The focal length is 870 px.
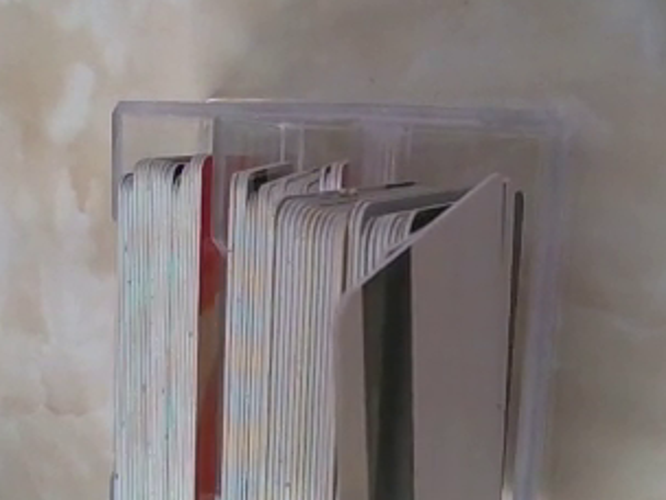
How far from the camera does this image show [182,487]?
156 millimetres

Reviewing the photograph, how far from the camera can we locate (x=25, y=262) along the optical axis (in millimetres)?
267

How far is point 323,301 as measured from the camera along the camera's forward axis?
0.401 ft

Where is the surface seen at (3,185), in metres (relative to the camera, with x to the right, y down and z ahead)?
(-0.102, -0.020, 0.269)

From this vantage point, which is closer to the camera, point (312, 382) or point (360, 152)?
point (312, 382)

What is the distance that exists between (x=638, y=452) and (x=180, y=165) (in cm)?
10.3

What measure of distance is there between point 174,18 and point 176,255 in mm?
96

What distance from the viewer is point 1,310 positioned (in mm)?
276

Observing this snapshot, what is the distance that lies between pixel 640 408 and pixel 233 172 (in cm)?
9.0

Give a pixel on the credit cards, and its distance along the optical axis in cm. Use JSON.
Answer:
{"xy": [279, 376], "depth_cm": 13.0}

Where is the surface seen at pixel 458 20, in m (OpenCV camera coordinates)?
(0.026, -0.048, 0.179)

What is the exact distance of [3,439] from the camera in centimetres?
28.1

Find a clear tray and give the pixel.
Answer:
(336, 119)

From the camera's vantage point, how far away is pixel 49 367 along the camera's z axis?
10.43 inches

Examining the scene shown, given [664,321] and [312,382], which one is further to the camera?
[664,321]

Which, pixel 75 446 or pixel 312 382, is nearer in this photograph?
pixel 312 382

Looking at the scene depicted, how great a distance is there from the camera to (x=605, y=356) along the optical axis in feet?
0.55

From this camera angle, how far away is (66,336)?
0.850 ft
